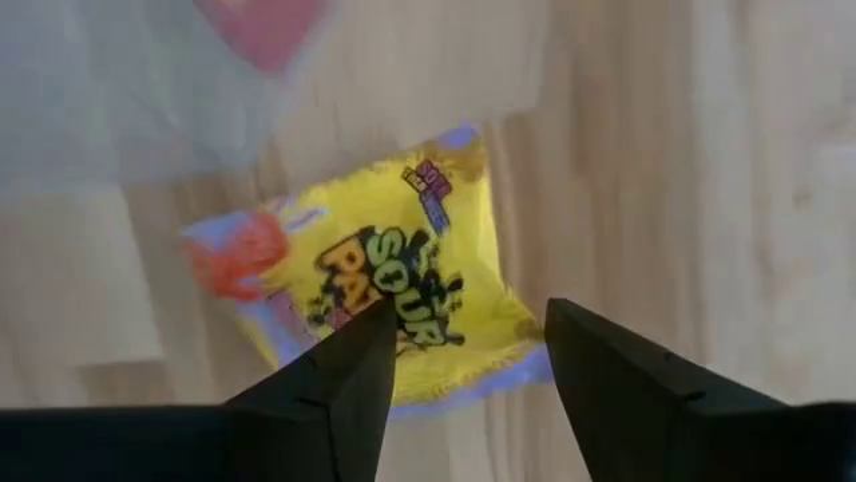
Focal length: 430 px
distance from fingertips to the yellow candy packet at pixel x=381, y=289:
2.6 cm
